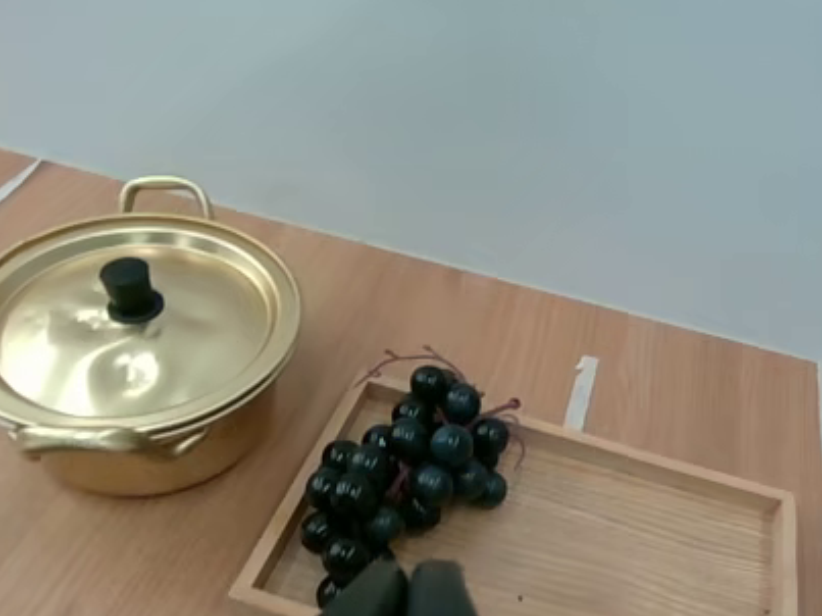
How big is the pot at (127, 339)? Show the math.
Actual size ≈ 16.9 cm
Edge pixels: (35, 237), (244, 452)
Size in the image = sqrt((244 - 35)^2 + (452 - 237)^2) = 300 px
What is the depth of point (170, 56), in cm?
52.6
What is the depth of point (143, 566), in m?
0.39
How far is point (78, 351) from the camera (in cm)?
38.1
